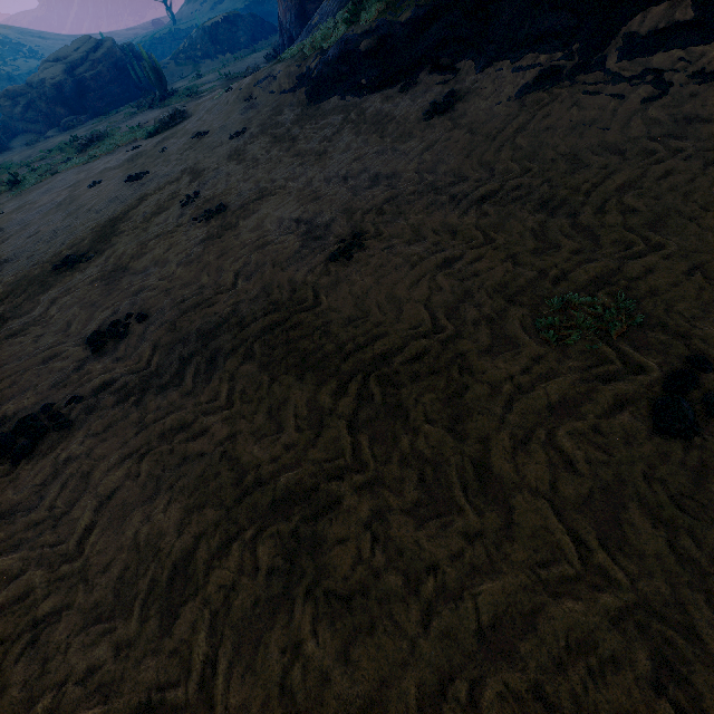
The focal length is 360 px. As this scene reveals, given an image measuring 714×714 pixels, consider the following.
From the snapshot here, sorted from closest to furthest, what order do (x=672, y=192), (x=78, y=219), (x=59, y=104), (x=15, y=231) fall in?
(x=672, y=192), (x=78, y=219), (x=15, y=231), (x=59, y=104)

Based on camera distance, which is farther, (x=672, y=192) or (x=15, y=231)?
(x=15, y=231)

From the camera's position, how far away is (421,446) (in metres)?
2.41

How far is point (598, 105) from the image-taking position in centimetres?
442

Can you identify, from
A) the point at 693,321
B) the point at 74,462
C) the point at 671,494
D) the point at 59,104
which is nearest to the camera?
the point at 671,494

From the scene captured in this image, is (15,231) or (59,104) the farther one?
(59,104)

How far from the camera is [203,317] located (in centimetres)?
431

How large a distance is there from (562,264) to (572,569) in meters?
2.56

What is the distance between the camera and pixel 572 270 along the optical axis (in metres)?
3.21

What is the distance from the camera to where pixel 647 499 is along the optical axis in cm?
190

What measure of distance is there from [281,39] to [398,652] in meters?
33.1

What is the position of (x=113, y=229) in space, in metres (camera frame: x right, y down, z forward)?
(-5.26, -2.76, 7.71)

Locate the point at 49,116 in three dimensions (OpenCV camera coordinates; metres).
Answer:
(-26.29, -20.56, 30.53)

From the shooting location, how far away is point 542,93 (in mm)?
5016

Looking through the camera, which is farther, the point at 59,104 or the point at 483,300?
the point at 59,104

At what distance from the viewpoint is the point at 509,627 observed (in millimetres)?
1699

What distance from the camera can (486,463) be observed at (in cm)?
226

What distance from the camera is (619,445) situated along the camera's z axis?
83.1 inches

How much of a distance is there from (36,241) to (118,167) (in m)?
4.95

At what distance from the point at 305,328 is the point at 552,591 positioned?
2802mm

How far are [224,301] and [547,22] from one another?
21.6 feet

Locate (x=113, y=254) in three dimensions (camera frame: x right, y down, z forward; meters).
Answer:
(-4.53, -1.90, 6.63)

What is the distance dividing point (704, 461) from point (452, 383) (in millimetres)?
1448
